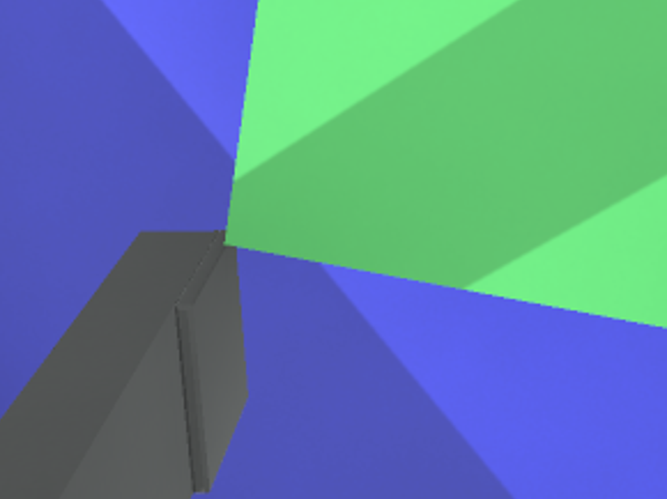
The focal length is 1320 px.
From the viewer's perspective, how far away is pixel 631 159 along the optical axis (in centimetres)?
14.4

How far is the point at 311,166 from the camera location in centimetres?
15.0

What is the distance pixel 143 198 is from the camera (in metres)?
0.207

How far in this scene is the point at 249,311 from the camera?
8.35 inches

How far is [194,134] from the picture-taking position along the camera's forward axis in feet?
0.663
